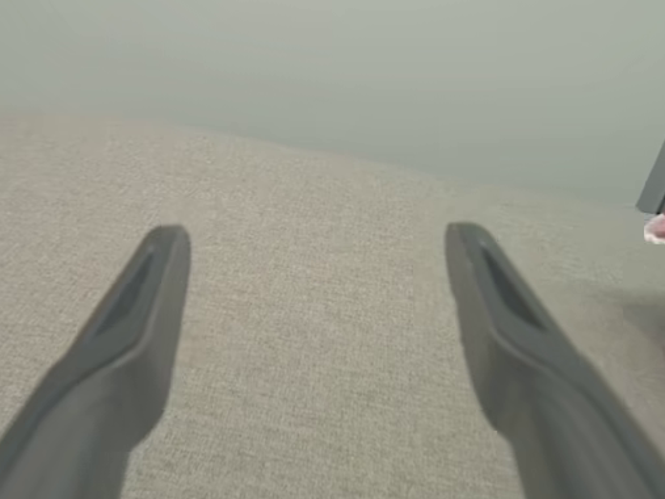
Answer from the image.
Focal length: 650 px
<question>Along the viewing direction, how far away is pixel (400, 423) (cm)? Use a full sentence.</question>
<answer>The picture puts pixel (400, 423) at a depth of 26.6 centimeters.</answer>
<question>closest to cam between pixel (37, 239) and pixel (70, 407)? Use a full sentence.</question>
<answer>Between pixel (37, 239) and pixel (70, 407), the lens is nearest to pixel (70, 407).</answer>
<question>Find the depth of pixel (344, 377). (Unit: cm) Use a full sentence.</question>
<answer>Pixel (344, 377) sits 28.2 centimeters from the camera.</answer>
<question>Let me know the depth of pixel (634, 472). (Unit: cm) Use a full sentence.</question>
<answer>Seen from the camera, pixel (634, 472) lies at a depth of 6.5 centimeters.</answer>
<question>the depth at pixel (634, 234) (cm)? Use a full sentence.</question>
<answer>In camera coordinates, pixel (634, 234) has a depth of 43.9 centimeters.</answer>
<question>From the camera, how far is pixel (416, 288) (cm)? Use a full sentence.</question>
<answer>The scene depth at pixel (416, 288) is 34.1 centimeters.</answer>
